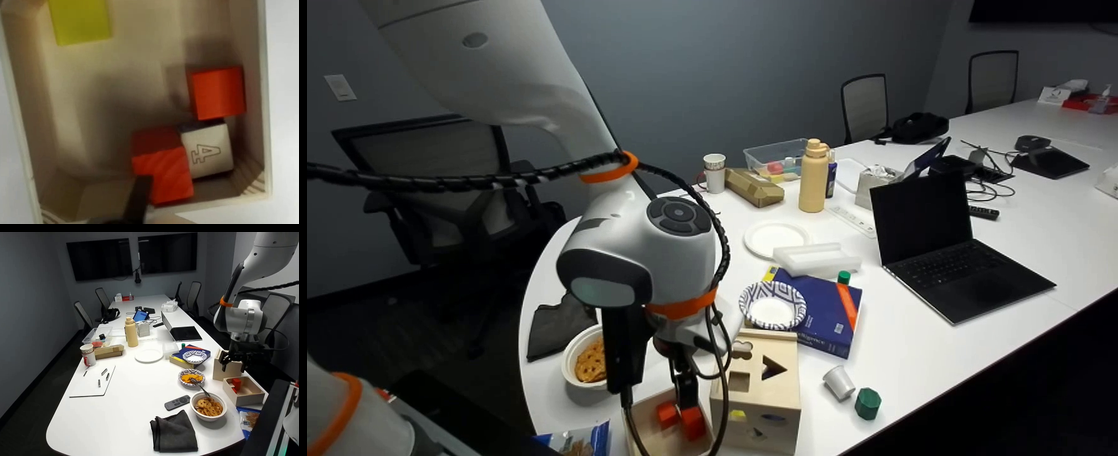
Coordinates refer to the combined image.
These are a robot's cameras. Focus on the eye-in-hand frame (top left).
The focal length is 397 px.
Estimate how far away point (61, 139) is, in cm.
26.2
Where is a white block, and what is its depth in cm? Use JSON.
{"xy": [207, 150], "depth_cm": 24.5}
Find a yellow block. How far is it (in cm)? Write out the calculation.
Location: (80, 13)
Opposite edges: (51, 17), (108, 7)
Span in the image = sqrt((108 - 51)^2 + (17 - 7)^2) = 58 px
Real span: about 3.1 cm
Distance = focal length * real span / span in the image = 397 * 3.1 / 58 = 21.2 cm
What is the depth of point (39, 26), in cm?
23.8
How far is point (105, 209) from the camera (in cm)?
23.2
